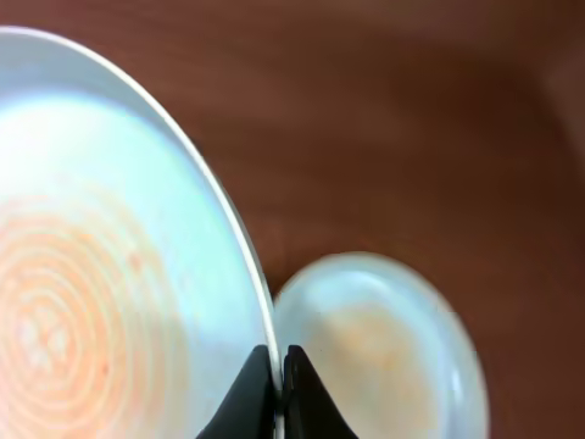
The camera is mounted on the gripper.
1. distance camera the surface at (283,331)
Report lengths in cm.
~26.3 centimeters
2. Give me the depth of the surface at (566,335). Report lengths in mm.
~390 millimeters
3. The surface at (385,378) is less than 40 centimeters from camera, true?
yes
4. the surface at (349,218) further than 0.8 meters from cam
no
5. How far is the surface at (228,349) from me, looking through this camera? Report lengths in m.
~0.100 meters
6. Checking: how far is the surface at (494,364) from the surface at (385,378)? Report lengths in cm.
~11.5 centimeters
